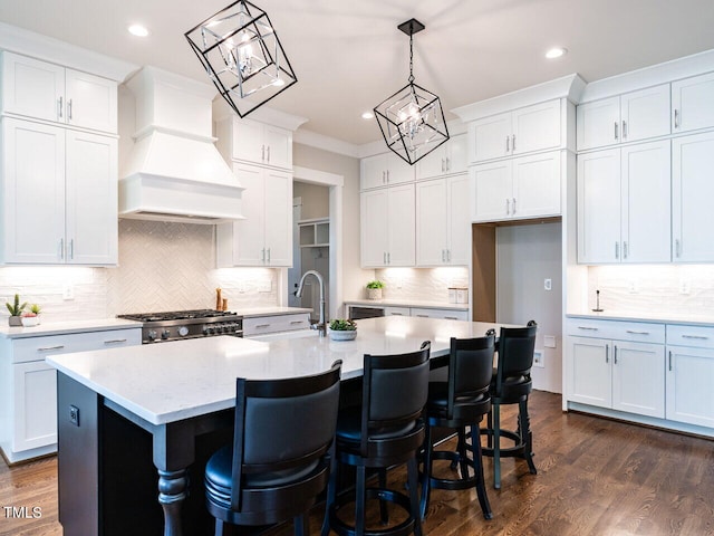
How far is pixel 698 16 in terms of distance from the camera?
10.3ft

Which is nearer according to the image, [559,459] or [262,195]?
[559,459]

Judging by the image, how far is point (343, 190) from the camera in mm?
6199

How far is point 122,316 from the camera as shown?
405 centimetres

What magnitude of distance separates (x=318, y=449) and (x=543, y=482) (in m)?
2.00

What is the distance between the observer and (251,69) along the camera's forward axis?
2.07 m

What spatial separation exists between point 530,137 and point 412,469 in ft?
11.9

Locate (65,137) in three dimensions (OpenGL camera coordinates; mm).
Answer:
(-2313, 1031, -3572)

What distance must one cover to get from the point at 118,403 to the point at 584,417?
13.4ft

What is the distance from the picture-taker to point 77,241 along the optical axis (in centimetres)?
364

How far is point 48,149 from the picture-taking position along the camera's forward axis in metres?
3.49

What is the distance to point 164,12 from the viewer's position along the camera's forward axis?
3057mm

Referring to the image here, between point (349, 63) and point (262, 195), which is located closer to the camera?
point (349, 63)

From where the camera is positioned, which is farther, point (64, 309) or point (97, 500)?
point (64, 309)

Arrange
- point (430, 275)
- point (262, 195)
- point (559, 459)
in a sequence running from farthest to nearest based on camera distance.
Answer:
point (430, 275) > point (262, 195) > point (559, 459)

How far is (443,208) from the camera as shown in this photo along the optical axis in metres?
5.55

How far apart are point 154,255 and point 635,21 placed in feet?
14.6

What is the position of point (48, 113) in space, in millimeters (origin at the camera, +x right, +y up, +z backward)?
(-2394, 1199, -3496)

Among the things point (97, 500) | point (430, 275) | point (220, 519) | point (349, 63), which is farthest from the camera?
point (430, 275)

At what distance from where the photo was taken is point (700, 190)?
12.6 feet

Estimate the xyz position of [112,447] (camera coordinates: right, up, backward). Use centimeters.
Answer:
(-100, -73, -183)

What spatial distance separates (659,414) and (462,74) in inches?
135

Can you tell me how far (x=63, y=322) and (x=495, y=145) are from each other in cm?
445
